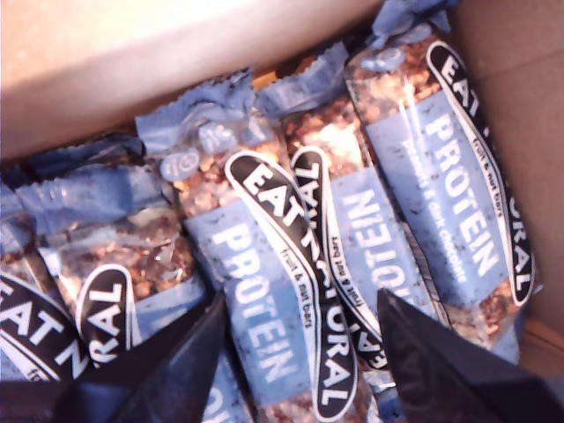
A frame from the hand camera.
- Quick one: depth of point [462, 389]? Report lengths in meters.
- About 0.079 meters
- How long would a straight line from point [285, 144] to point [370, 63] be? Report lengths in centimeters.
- About 3.6 centimeters
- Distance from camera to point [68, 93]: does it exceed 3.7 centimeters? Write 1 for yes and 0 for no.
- 1
